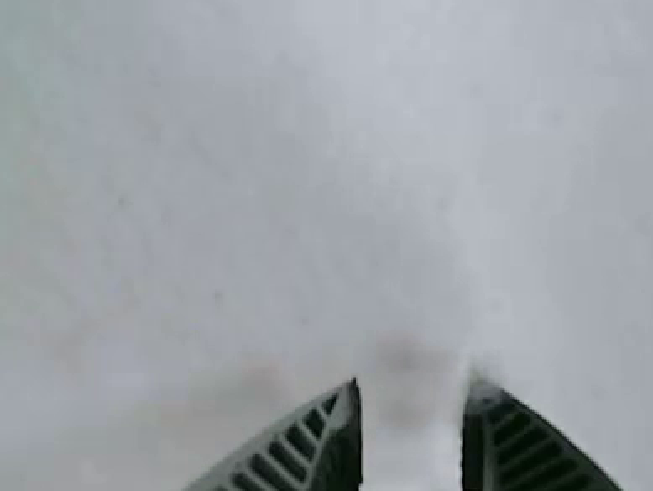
> depth of the spot at pixel x=522, y=88
(1) 20.9cm
(2) 13.1cm
2
> Say the depth of the spot at pixel x=467, y=251.
(1) 2.7cm
(2) 7.8cm
(3) 13.4cm
(4) 4.6cm
3
> Looking at this photo, what's the depth of the spot at pixel x=232, y=170?
(1) 13.3cm
(2) 6.3cm
1
> How far back from the lens is the spot at pixel x=160, y=311?
(1) 38.6cm
(2) 65.1cm
(3) 22.9cm
(4) 13.6cm
4
> What's the as-the-crow-flies distance from the spot at pixel x=469, y=182 to the spot at pixel x=103, y=194?
(1) 3.7cm
(2) 10.7cm
(3) 6.3cm
(4) 2.2cm
3
> In this picture, how far from the camera is the spot at pixel x=397, y=451?
(1) 9.7cm
(2) 27.6cm
(3) 19.5cm
(4) 13.7cm
4
